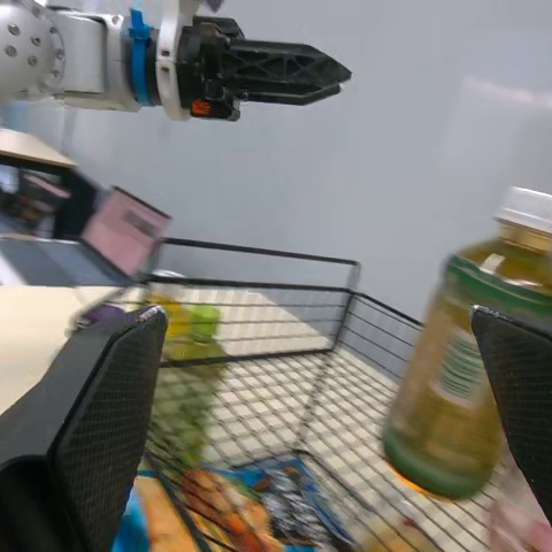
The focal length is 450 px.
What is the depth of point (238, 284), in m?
0.264
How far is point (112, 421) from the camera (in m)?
0.071
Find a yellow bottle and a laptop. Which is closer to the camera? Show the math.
Yellow bottle: at (442, 436), depth ≈ 19.7 cm
Laptop: at (122, 232), depth ≈ 109.1 cm
Comparison: 19.7 < 109.1
Closer to the camera: yellow bottle
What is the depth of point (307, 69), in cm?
29.0
